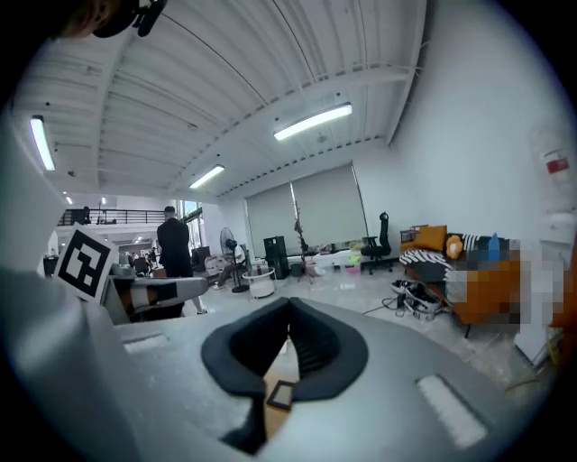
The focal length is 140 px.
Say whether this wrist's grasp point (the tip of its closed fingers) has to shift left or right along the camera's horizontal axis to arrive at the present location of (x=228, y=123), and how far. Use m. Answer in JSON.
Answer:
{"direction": "left", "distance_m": 0.937}

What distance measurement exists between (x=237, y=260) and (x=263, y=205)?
1703 millimetres

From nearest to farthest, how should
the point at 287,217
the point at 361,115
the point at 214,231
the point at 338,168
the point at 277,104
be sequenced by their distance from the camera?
the point at 277,104 < the point at 361,115 < the point at 338,168 < the point at 287,217 < the point at 214,231

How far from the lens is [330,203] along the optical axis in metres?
3.178

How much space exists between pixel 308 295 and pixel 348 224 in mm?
1892

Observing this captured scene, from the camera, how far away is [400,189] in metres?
2.370

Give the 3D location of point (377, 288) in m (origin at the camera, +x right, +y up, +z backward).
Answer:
(1.313, -0.848, -1.726)

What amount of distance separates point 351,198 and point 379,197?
0.630m

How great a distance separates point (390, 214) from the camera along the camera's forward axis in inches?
98.94

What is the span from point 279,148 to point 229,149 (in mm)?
998

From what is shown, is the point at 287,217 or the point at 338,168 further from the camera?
the point at 287,217

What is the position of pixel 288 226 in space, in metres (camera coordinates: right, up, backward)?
(-0.013, 0.109, -3.655)

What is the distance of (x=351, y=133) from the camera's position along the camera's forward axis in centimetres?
230.7

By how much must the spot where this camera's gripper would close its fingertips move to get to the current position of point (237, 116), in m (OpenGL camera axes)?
(-0.766, 1.785, -1.536)

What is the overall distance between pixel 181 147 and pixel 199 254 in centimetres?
335.2

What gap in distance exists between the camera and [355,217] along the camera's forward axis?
2982mm

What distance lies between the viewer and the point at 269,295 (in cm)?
232.6

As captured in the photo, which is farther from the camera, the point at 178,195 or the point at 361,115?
the point at 178,195

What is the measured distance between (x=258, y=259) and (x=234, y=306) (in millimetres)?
1942

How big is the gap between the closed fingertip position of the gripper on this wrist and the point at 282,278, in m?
3.234

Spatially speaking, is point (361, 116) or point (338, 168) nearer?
point (361, 116)

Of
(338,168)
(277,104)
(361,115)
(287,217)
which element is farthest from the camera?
(287,217)

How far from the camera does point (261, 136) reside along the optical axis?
7.035ft

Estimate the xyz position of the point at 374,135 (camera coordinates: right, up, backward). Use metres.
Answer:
(1.886, 2.088, -2.340)

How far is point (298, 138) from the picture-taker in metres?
2.355

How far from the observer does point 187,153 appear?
213.6 centimetres

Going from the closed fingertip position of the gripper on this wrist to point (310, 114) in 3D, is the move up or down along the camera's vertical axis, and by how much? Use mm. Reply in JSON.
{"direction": "up", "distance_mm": 1887}
